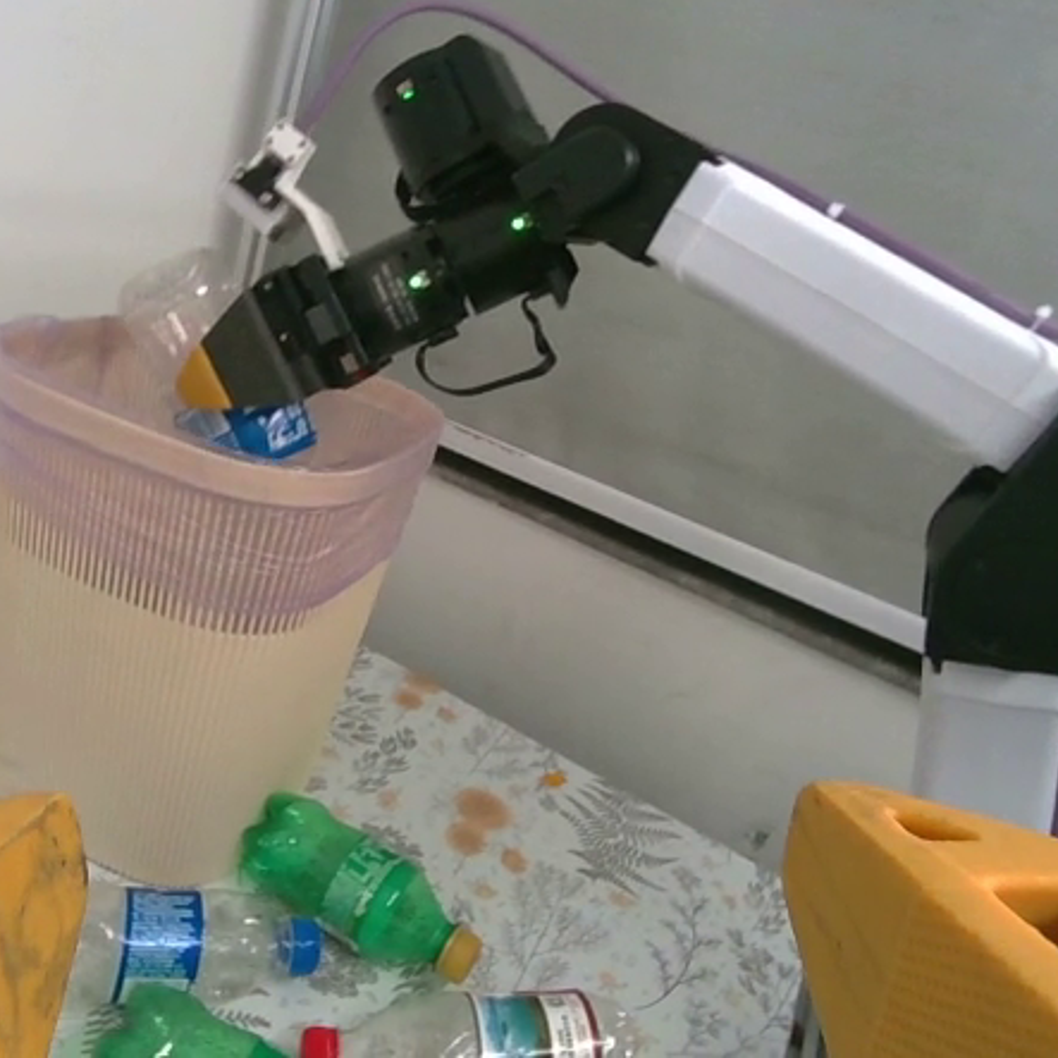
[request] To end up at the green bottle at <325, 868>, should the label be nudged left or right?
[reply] right
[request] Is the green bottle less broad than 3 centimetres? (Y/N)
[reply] N
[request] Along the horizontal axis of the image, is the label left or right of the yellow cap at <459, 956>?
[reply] left
